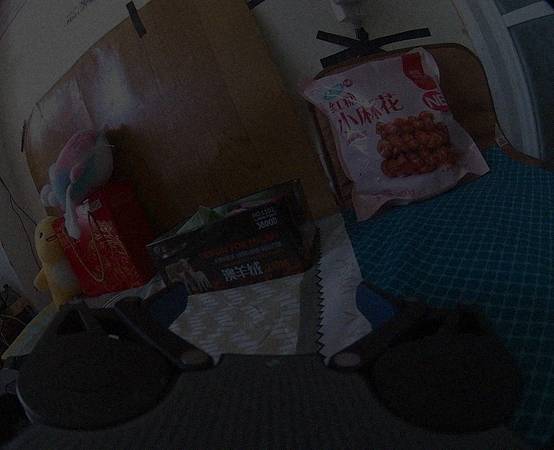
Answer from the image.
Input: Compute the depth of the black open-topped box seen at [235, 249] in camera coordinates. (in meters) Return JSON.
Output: {"answer_m": 0.264}
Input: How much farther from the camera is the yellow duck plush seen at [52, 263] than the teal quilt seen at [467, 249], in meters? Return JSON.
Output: {"answer_m": 0.251}
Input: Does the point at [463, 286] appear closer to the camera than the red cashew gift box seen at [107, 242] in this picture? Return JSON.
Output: {"answer": true}
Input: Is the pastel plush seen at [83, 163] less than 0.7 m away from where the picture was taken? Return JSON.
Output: {"answer": true}
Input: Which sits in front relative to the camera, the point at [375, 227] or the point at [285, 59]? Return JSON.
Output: {"answer": "point at [375, 227]"}
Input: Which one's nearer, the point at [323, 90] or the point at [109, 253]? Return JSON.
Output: {"answer": "point at [323, 90]"}
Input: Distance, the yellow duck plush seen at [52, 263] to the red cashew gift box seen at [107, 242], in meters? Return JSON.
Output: {"answer_m": 0.205}
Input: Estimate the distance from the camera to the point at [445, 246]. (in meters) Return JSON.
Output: {"answer_m": 0.181}
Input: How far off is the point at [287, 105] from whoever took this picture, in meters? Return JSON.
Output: {"answer_m": 0.364}
